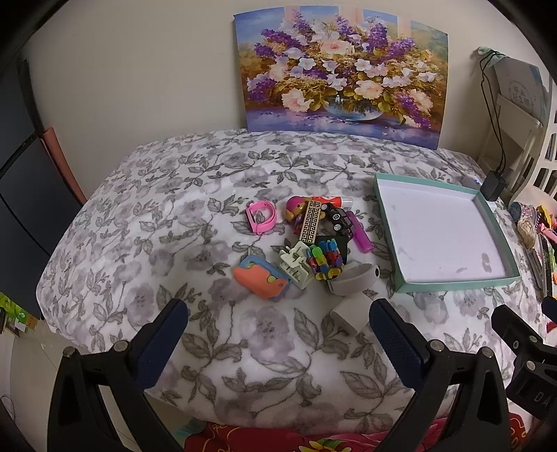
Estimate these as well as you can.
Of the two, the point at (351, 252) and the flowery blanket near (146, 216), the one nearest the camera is the point at (351, 252).
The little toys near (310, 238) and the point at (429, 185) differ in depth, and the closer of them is the little toys near (310, 238).
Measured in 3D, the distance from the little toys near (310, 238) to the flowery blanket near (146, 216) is 349 millimeters.
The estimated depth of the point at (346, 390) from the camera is 187 millimeters.
